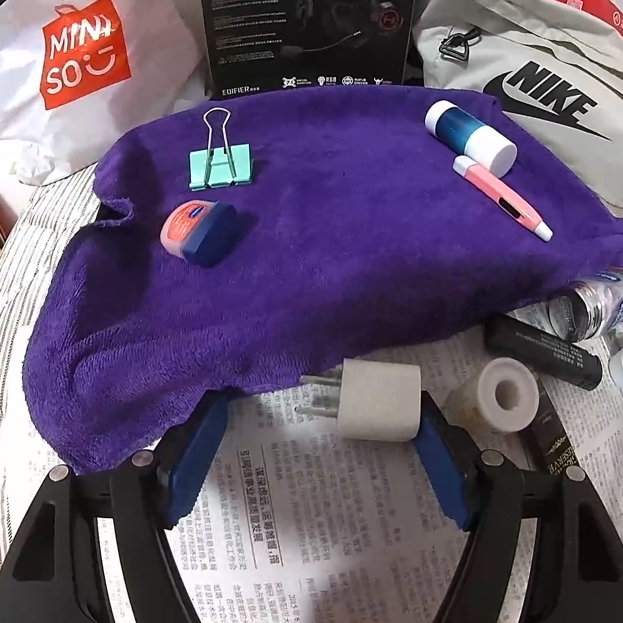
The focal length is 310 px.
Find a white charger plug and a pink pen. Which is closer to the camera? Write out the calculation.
White charger plug: at (376, 405), depth ~ 9.9 cm
Pink pen: at (467, 166), depth ~ 18.8 cm
Comparison: 9.9 < 18.8
Answer: white charger plug
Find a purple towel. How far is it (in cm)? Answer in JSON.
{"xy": [368, 247], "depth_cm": 15.9}
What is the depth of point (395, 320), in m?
0.135
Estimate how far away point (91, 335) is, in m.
0.099
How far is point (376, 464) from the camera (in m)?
0.112
